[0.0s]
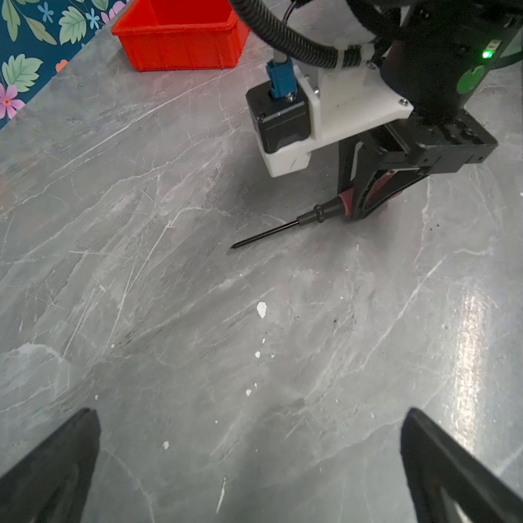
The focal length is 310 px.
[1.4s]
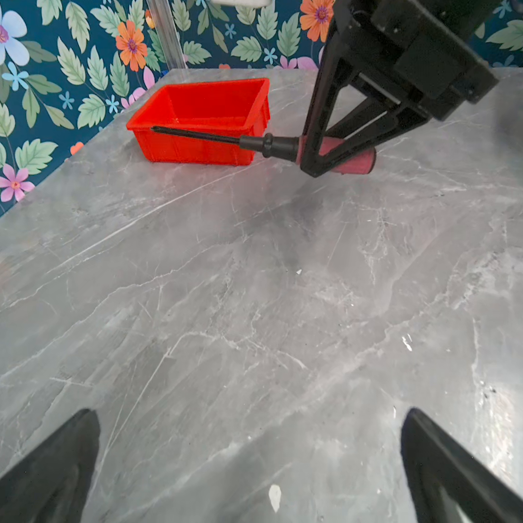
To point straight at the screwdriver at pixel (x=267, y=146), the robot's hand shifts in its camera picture up.
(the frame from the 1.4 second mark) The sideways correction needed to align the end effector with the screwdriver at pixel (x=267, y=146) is 0.006 m to the right.
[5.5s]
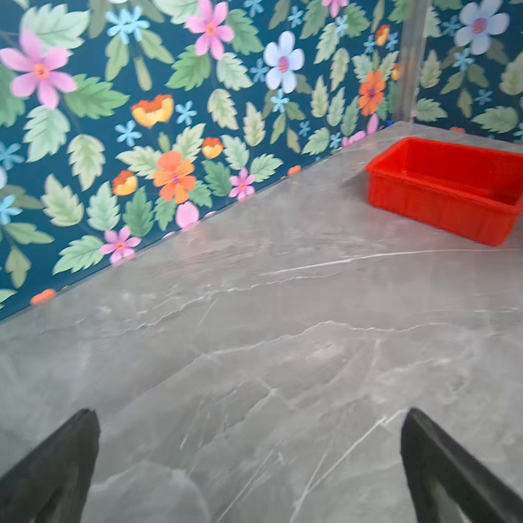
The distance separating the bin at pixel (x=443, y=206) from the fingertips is 0.410 m.
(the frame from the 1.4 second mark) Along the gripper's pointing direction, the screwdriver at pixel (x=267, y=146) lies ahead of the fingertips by 0.175 m.
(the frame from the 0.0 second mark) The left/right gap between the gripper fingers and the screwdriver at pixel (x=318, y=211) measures 0.055 m to the right.
